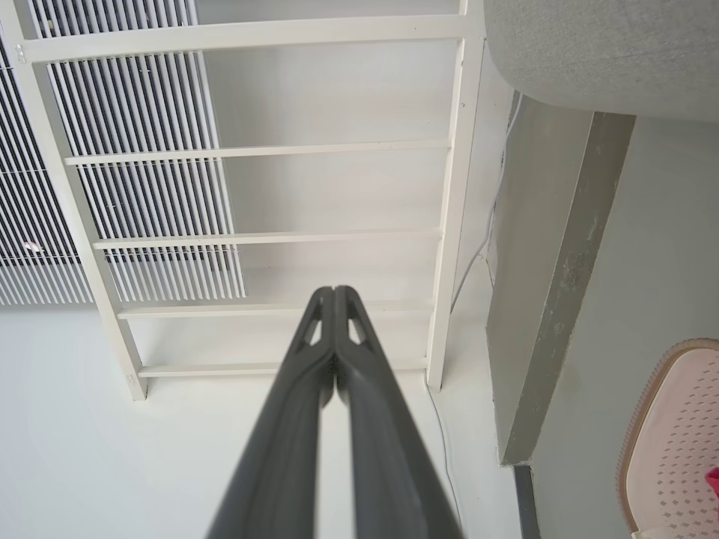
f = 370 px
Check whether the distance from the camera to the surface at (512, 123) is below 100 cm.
Yep.
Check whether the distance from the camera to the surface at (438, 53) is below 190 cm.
Yep.
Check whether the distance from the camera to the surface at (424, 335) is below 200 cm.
Yep.
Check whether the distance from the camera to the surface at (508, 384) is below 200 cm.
Yep.
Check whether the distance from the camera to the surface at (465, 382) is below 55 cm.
Nope.
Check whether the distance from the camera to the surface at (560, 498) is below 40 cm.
Nope.
